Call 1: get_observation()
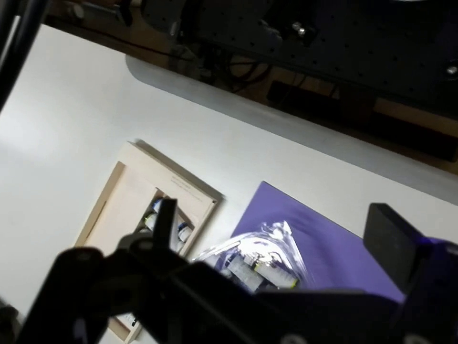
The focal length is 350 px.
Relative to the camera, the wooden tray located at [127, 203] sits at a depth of 59.1 cm.
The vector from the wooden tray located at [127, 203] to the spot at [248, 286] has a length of 24.5 cm.
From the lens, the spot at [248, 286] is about 50.6 cm away.
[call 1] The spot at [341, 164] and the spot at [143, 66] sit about 36.0 cm from each other.
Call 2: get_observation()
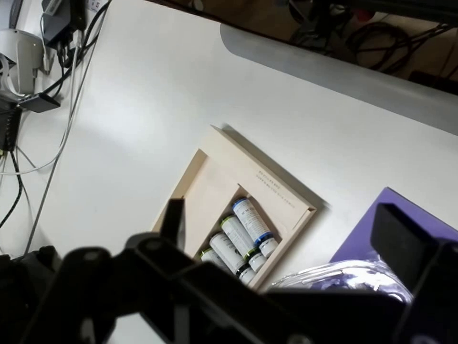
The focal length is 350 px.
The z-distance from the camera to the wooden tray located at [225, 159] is 45.2 cm.
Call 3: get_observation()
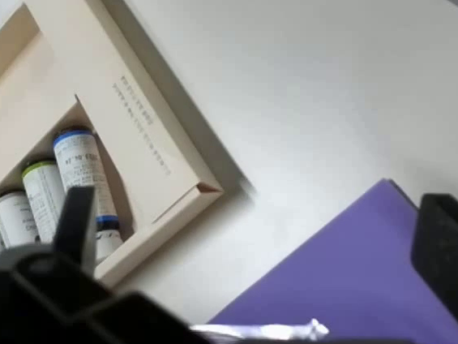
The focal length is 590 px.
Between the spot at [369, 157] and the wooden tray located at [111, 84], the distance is 13.3 cm.
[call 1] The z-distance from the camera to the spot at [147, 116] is 58.7 cm.
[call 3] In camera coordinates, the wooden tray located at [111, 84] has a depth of 30.5 cm.
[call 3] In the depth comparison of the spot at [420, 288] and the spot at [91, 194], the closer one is the spot at [91, 194].
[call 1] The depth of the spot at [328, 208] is 49.3 cm.
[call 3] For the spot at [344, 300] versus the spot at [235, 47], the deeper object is the spot at [235, 47].
